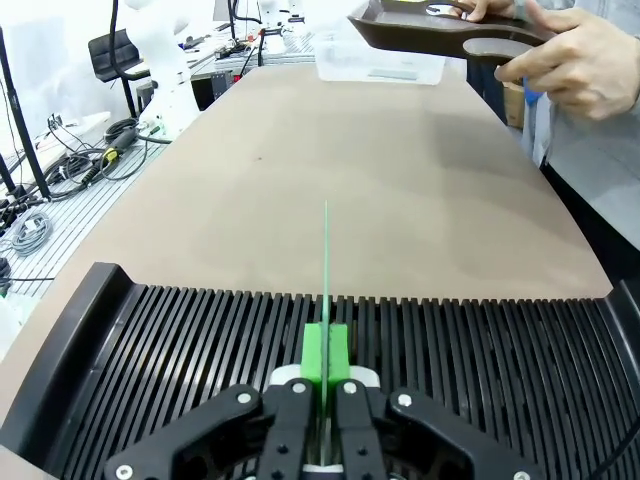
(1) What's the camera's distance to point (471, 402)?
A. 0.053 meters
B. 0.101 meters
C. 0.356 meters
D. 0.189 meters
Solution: D. 0.189 meters
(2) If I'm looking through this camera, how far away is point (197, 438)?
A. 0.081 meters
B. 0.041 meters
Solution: A. 0.081 meters
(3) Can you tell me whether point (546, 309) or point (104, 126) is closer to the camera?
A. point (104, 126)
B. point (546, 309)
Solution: B. point (546, 309)
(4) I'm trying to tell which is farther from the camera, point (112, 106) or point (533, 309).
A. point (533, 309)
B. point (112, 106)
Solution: B. point (112, 106)
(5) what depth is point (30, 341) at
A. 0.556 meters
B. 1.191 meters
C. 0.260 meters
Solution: C. 0.260 meters
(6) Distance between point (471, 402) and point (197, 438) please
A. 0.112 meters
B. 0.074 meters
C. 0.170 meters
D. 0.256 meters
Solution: C. 0.170 meters
